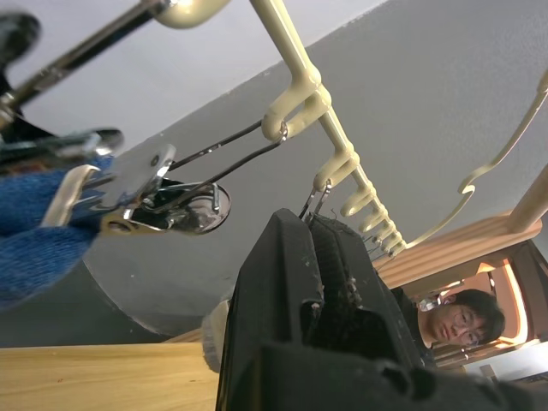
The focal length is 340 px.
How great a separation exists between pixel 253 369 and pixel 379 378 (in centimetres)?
1.7

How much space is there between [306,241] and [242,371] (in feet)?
0.097

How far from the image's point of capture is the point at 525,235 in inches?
18.73

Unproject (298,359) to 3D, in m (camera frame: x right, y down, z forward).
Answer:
(0.003, 0.021, 0.046)

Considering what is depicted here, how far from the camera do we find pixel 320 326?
65 mm

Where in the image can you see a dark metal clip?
[163,192]

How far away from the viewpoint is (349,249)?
0.075 m

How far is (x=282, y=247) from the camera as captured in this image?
0.234ft

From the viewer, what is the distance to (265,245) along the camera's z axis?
0.076 meters

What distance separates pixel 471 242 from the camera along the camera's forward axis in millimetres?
492

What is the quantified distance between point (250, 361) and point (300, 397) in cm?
1.2

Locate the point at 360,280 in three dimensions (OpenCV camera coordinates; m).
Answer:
(0.017, 0.015, 0.068)

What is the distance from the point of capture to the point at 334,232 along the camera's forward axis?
81 millimetres

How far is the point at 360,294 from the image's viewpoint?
6.5 cm
